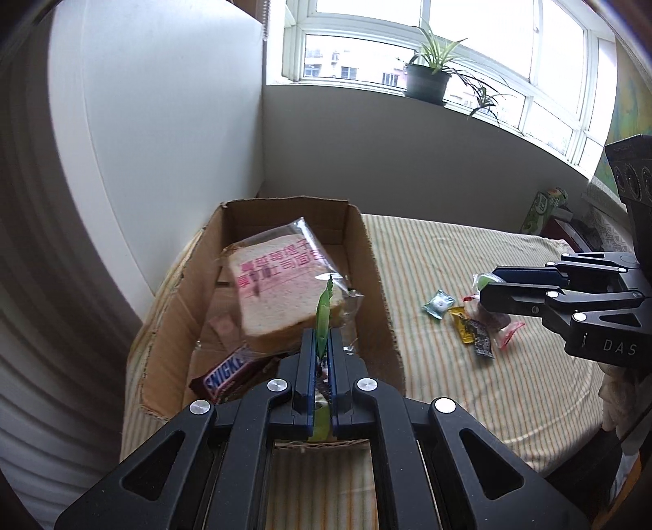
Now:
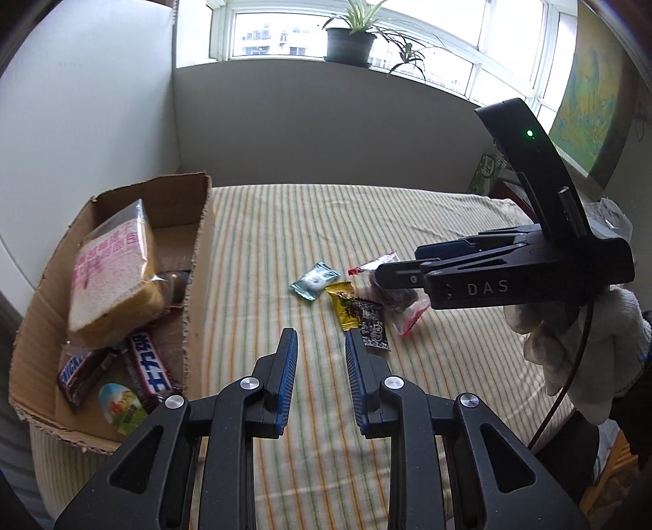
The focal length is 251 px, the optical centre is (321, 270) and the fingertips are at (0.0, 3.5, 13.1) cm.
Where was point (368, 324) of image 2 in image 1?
[481, 339]
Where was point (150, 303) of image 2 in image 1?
[339, 314]
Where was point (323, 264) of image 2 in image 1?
[442, 291]
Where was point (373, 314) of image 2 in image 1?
[483, 332]
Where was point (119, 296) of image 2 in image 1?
[315, 306]
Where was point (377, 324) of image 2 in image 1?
[486, 339]
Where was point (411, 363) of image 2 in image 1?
[506, 369]
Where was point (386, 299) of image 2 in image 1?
[492, 320]
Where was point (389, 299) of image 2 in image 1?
[494, 321]
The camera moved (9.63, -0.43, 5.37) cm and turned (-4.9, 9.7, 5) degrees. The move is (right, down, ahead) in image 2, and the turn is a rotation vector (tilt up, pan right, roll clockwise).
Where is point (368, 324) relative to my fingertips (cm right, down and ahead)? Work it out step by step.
Match in image 1: (481, 339)
Lens distortion: too large to triangulate
Estimated depth ≈ 19.3 cm
Right of the camera ≈ 3.8 cm
Down from the camera ≈ 4.3 cm
Offset = (right, down, depth) − fingertips = (3.8, 4.3, 19.3) − (0.0, 3.5, 13.1) = (3.8, 0.8, 6.2) cm
Would the fingertips close on that exact spot? no
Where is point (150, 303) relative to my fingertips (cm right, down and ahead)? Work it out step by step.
Match in image 1: (339, 314)
Lens distortion: too large to triangulate
Estimated depth ≈ 13.4 cm
Right of the camera ≈ -11.1 cm
Down from the camera ≈ 2.1 cm
Offset = (right, down, depth) − fingertips = (-11.1, 2.1, 13.4) − (0.0, 3.5, 13.1) = (-11.1, -1.4, 0.3) cm
Would the fingertips close on that exact spot? no
